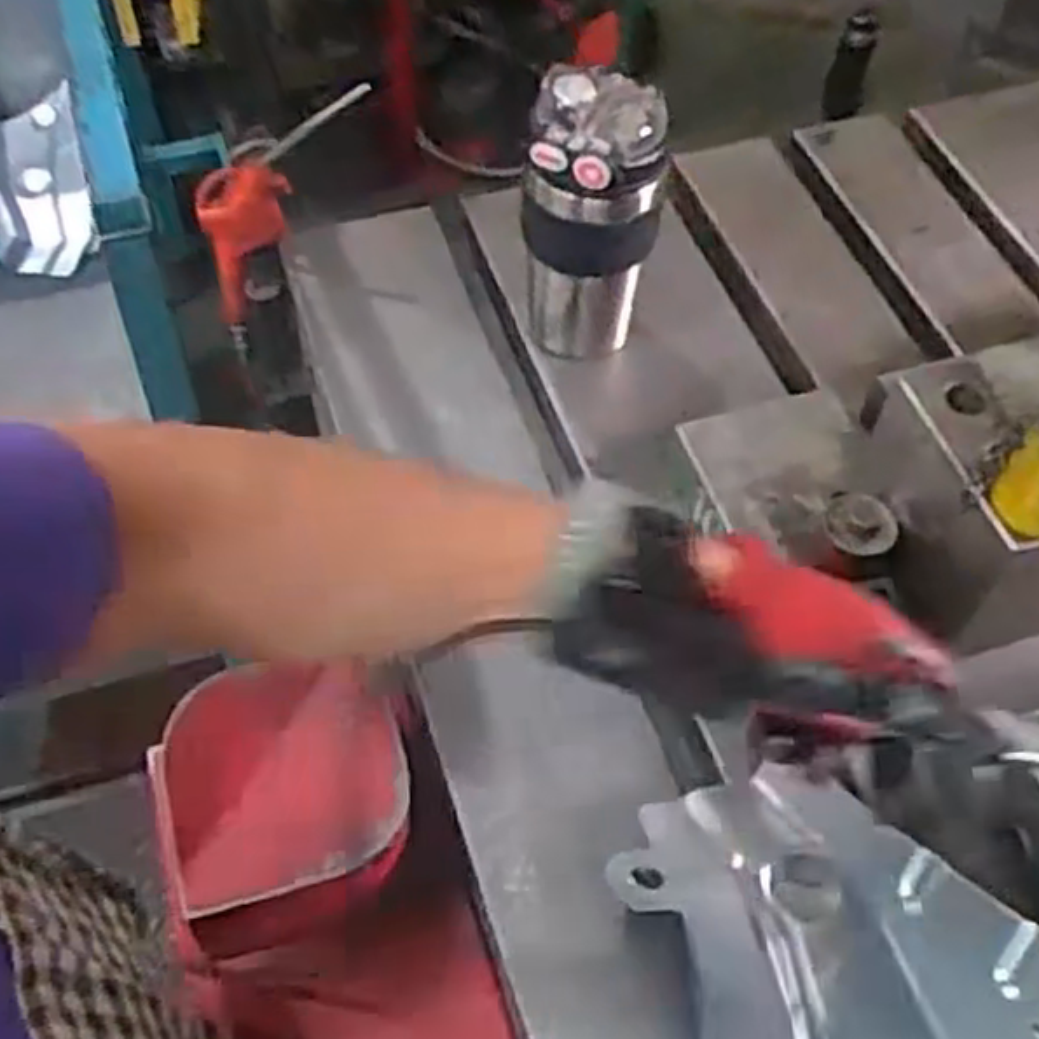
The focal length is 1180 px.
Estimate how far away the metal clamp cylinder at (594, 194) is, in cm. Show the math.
Edges: (609, 71), (570, 358)
Actual size: about 17.8 cm
Size in pixels = sqrt((609 - 570)^2 + (358 - 71)^2) = 290 px
Depth = focal length * actual size / size in pixels = 1180 * 17.8 / 290 = 72.4 cm
